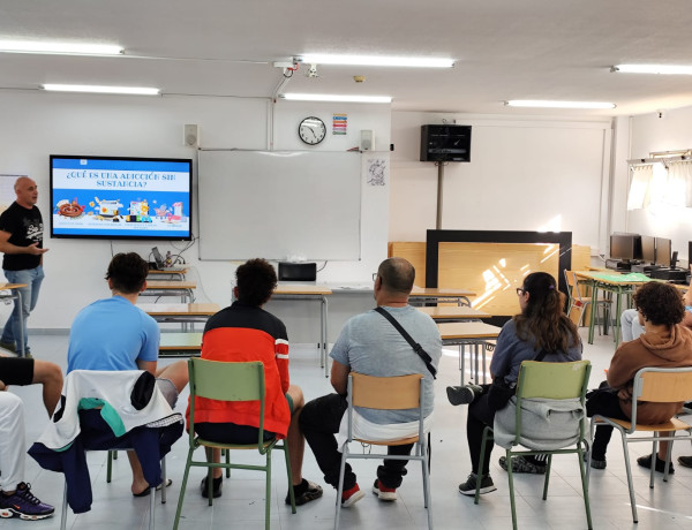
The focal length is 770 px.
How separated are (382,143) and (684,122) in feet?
11.8

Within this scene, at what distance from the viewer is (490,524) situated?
3.49 meters

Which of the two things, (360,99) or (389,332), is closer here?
(389,332)

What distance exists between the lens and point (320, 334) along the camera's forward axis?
23.8 ft

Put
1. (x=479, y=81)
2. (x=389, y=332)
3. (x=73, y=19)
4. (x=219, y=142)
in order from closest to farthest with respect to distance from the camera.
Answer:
(x=389, y=332) → (x=73, y=19) → (x=479, y=81) → (x=219, y=142)

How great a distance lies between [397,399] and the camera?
3.21m

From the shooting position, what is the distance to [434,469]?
4242 mm

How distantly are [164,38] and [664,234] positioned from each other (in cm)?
661

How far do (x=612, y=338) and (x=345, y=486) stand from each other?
626 centimetres

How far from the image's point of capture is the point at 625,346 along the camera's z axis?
371cm

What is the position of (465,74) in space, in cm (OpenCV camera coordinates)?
(109, -175, 700)

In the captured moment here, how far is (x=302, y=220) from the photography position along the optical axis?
888 centimetres

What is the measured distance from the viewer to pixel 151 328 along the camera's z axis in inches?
132

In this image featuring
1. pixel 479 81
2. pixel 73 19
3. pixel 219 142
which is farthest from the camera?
pixel 219 142

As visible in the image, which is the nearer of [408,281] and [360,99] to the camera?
[408,281]

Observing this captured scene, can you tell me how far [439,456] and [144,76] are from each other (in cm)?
484

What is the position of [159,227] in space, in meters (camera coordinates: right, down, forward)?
(-2.11, -0.42, 8.67)

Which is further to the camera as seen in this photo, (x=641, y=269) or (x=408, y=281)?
(x=641, y=269)

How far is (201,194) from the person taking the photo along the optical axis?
8.71 m

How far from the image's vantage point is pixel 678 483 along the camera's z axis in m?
4.04

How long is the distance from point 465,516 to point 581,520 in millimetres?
540

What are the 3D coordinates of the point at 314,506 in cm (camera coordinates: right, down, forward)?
(-15, 115, 364)

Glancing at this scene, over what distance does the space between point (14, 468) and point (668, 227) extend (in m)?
8.17
